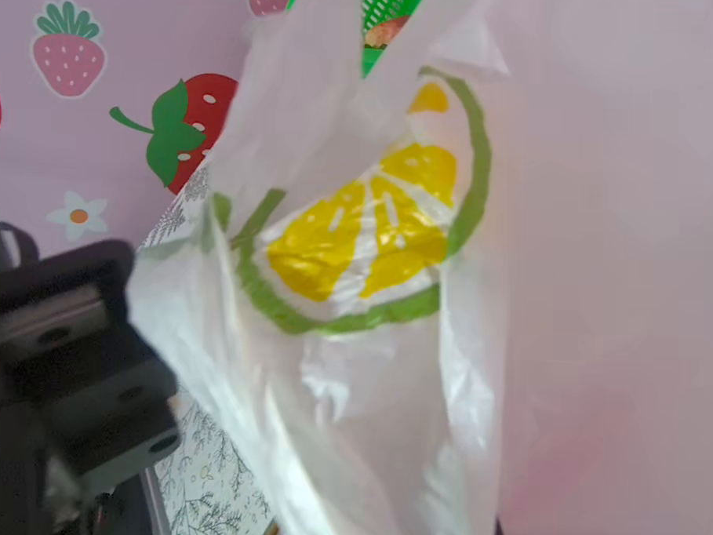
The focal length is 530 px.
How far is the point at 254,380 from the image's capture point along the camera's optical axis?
81mm

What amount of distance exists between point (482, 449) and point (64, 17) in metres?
0.717

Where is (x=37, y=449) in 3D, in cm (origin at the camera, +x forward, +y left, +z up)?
(10.9, 5.4, -3.0)

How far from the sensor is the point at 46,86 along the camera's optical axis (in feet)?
2.203

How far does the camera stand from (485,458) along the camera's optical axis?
7.3 cm

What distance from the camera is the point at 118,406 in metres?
0.152

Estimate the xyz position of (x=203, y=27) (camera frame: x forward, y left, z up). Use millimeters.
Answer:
(701, 181, 281)

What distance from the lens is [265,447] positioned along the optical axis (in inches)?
3.16

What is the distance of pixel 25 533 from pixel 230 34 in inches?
27.58

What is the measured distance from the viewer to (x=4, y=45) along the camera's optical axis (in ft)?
2.099

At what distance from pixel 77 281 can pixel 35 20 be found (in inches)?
24.98

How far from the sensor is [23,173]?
2.320 ft

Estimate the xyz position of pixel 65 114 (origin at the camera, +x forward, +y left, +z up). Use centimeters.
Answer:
(69.3, 32.5, 16.9)

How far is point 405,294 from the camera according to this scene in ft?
0.263

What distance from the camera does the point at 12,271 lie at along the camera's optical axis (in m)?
0.123
